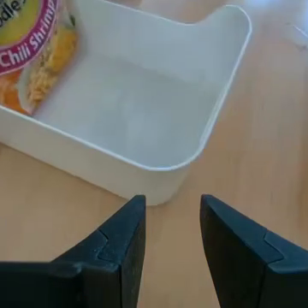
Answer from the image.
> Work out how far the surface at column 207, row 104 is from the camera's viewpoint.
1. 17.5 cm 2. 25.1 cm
2.
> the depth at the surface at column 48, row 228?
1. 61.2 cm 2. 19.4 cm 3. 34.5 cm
2.
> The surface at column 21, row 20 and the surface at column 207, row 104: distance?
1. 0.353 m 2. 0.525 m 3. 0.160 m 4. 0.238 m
3.
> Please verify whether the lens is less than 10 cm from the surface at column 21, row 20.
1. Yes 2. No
2.
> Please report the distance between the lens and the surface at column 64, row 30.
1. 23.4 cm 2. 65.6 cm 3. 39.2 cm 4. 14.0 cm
1.
